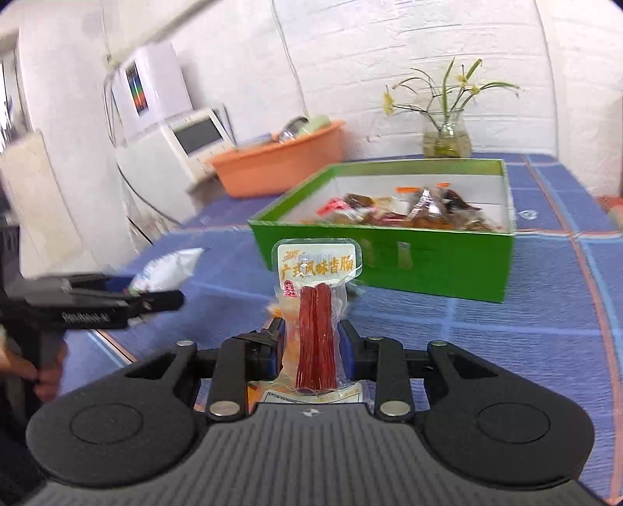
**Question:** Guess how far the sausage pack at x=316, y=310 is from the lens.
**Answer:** 5.6 inches

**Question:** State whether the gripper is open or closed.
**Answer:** The gripper is closed around a package.

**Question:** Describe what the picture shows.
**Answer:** A black gripper holds a clear package of reddish-brown sticks over a table with a blue cloth, with a green box of packaged items, an orange basin and a vase of yellow flowers behind it.

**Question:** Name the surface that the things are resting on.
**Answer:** They are on a table covered with a blue striped cloth.

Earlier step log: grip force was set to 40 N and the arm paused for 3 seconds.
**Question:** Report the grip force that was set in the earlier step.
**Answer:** 40 N

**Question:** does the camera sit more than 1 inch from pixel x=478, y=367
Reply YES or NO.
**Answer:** YES

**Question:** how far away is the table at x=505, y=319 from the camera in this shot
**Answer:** 7.9 inches

